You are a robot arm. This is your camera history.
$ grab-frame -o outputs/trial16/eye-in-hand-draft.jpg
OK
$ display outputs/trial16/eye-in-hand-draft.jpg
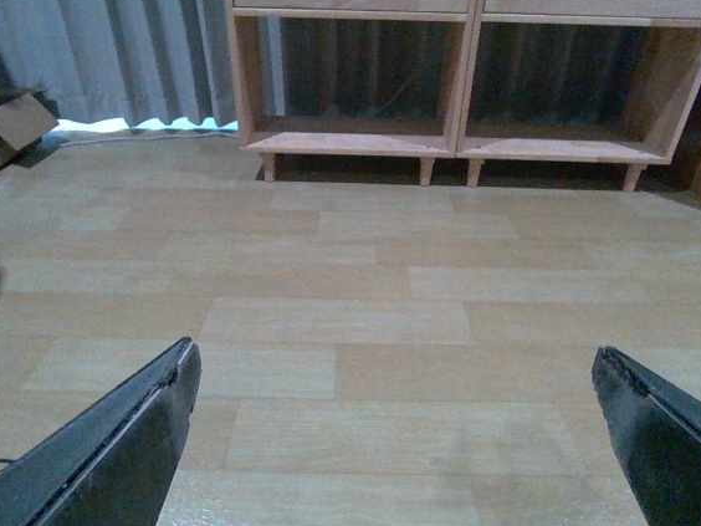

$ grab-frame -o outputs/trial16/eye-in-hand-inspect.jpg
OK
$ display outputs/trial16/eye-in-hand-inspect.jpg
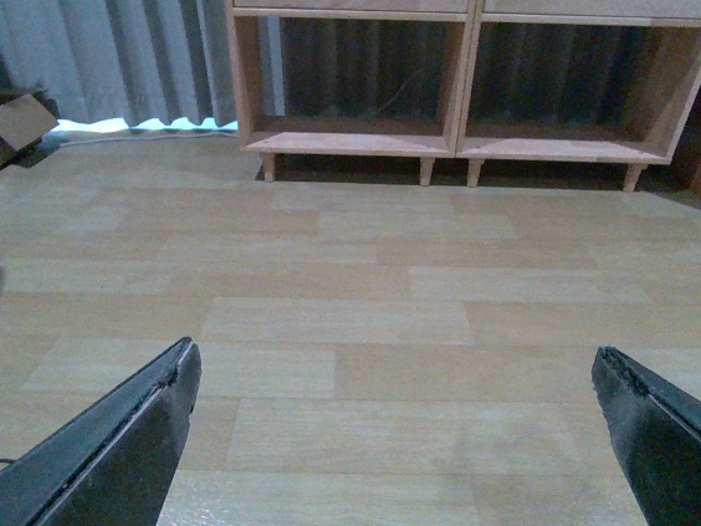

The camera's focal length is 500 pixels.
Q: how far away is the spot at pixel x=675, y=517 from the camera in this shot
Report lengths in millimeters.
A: Approximately 80 millimeters.
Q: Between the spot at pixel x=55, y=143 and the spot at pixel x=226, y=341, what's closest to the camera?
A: The spot at pixel x=226, y=341.
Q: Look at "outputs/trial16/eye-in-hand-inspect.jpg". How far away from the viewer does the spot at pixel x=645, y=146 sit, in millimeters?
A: Approximately 1498 millimeters.
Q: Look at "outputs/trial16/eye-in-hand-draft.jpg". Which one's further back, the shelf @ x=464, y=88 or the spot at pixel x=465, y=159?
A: The spot at pixel x=465, y=159.
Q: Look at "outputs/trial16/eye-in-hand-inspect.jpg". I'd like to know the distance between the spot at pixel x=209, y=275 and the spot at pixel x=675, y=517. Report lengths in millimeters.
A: Approximately 1008 millimeters.
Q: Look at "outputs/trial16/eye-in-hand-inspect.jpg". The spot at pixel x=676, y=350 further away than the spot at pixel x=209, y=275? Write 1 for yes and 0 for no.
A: 0
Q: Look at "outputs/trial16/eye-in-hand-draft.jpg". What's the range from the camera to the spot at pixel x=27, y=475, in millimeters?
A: Approximately 66 millimeters.
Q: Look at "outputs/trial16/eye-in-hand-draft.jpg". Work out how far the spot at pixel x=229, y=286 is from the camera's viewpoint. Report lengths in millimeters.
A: Approximately 993 millimeters.
